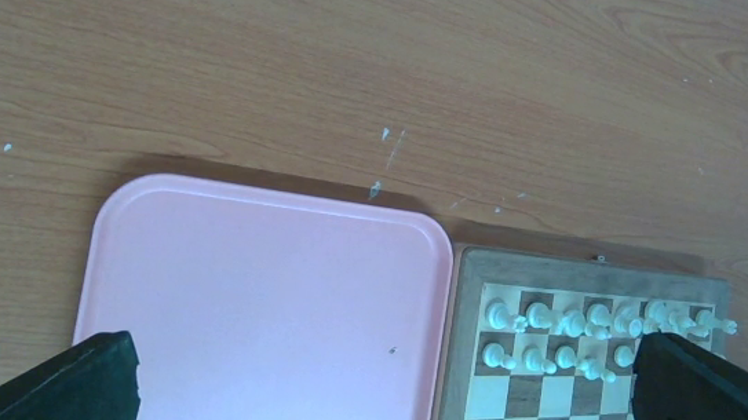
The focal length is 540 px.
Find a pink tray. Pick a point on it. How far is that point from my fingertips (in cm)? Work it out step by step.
Where the fingertips would meet: pixel (385, 366), depth ≈ 9.5 cm
Pink tray: pixel (284, 314), depth ≈ 32.8 cm
Ahead = object depth − fingertip depth = 32.8 − 9.5 = 23.3 cm
Right of the fingertips ≈ -6.0 cm
Down from the fingertips ≈ 5.2 cm
Distance = √(ahead² + right² + down²) = √(23.3² + (-6.0)² + 5.2²) = 24.6 cm
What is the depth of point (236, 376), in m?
0.316
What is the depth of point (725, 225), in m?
0.512
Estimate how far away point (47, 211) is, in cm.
27.7
